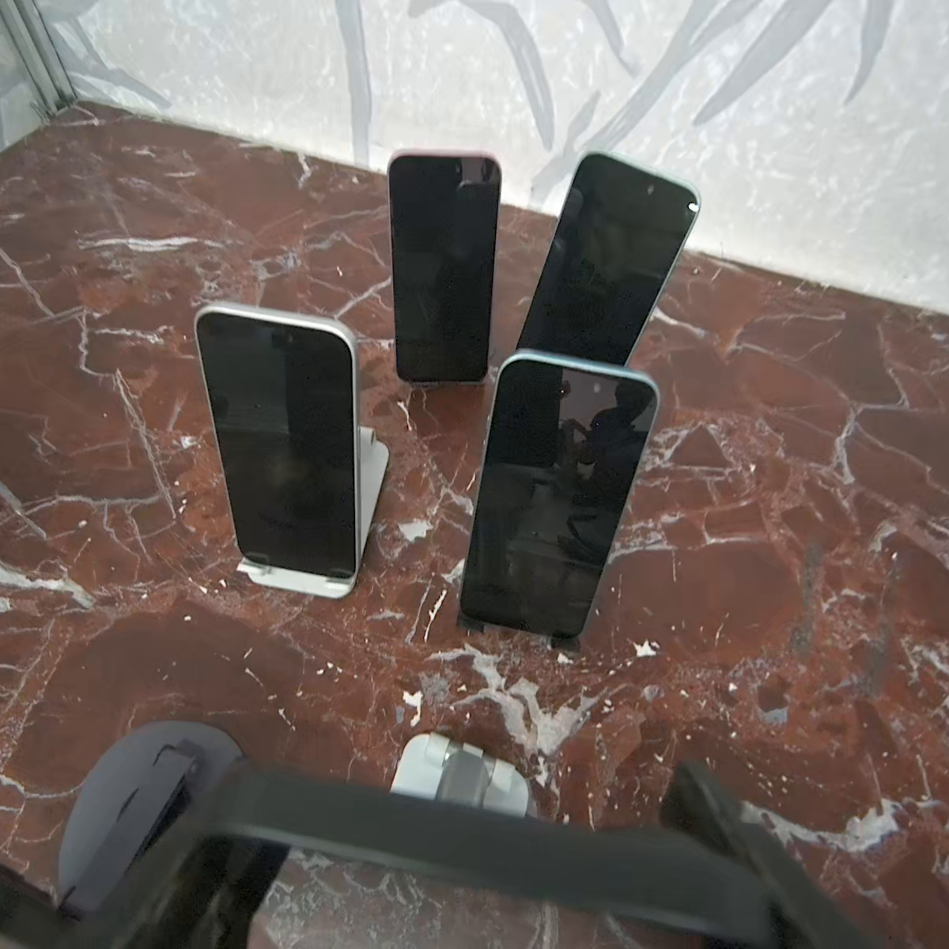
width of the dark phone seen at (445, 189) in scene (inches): 3
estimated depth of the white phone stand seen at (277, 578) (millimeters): 319
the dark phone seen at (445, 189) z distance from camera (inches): 13
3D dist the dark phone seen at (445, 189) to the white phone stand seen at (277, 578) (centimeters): 25
